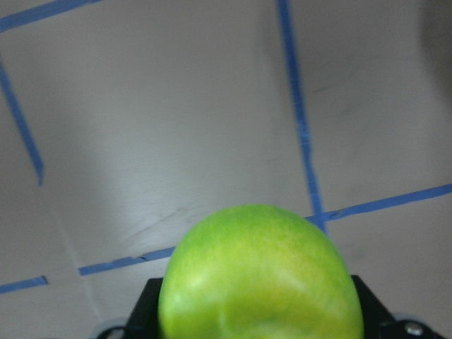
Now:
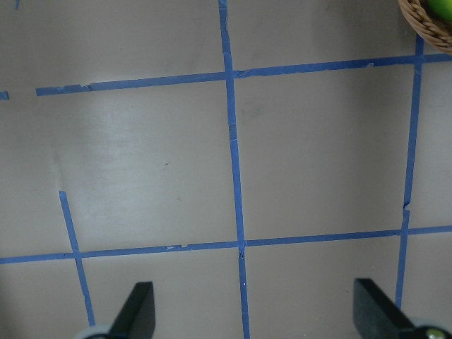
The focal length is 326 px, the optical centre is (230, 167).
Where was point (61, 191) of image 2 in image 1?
out of view
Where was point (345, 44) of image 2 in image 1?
out of view
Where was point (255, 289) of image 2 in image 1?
out of view
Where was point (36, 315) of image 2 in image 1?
out of view
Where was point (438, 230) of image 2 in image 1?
out of view
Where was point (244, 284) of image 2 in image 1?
out of view
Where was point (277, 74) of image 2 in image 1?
[383, 208]
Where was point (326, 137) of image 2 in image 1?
out of view
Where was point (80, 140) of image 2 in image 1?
hidden
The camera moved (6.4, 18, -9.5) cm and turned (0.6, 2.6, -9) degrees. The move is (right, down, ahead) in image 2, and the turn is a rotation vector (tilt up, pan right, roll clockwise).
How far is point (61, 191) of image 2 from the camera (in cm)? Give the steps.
Same point in image 1: out of view, so can't triangulate
Estimated depth ≈ 45.6 cm
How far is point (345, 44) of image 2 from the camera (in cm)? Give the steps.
Same point in image 1: out of view, so can't triangulate
Estimated depth ≈ 39.9 cm
